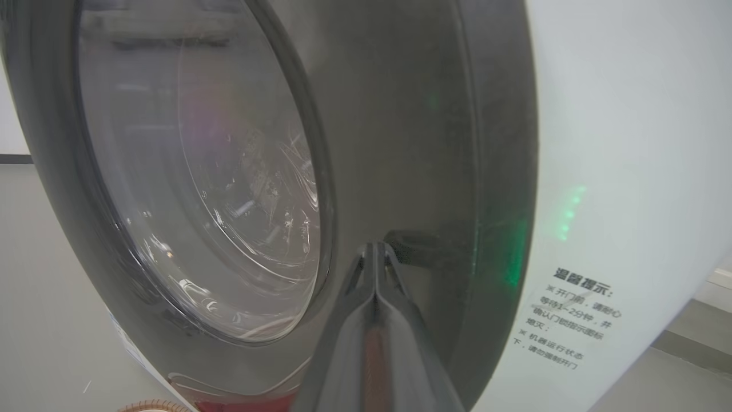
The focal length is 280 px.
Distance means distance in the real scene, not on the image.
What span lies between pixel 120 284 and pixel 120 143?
14.0 cm

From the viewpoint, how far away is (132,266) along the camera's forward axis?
0.921ft

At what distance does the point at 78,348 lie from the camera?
0.546 m

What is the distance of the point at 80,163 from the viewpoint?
24.8cm

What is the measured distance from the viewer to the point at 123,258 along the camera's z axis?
27.8 cm

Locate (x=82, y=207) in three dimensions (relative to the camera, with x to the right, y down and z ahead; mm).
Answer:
(-262, 4, 257)

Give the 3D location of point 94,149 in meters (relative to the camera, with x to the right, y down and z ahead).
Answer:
(-0.243, -0.049, 0.249)

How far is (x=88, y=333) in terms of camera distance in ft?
1.880

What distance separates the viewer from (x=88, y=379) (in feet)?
1.641

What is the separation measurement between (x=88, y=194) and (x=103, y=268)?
0.246 ft

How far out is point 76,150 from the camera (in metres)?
0.243

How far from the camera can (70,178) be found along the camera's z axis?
0.811 ft

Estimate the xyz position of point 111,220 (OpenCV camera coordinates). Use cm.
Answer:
(-24.5, 1.7, 27.2)

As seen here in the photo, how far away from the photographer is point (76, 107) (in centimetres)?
22.9
